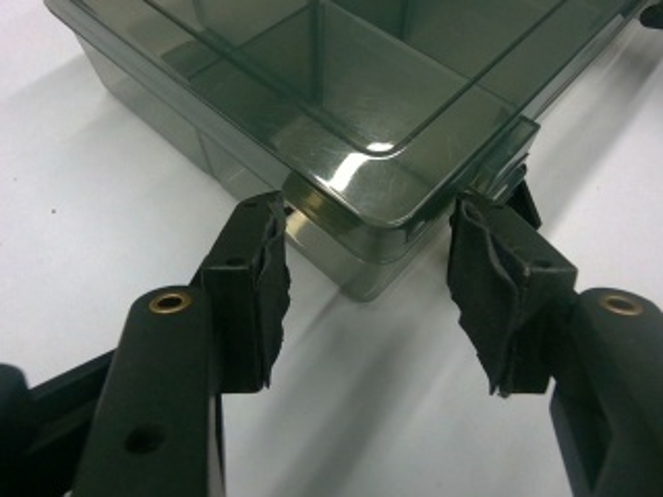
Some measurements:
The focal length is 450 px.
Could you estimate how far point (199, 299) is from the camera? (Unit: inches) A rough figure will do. Somewhere near 3 inches.
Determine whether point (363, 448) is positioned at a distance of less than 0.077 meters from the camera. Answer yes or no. no
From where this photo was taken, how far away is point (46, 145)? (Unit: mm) Estimated at 152 millimeters.
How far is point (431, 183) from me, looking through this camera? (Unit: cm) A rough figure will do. I'd estimate 9 centimeters.
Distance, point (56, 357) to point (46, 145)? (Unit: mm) Just about 76 millimeters.
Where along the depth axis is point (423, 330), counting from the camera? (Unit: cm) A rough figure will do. Approximately 12 centimeters.
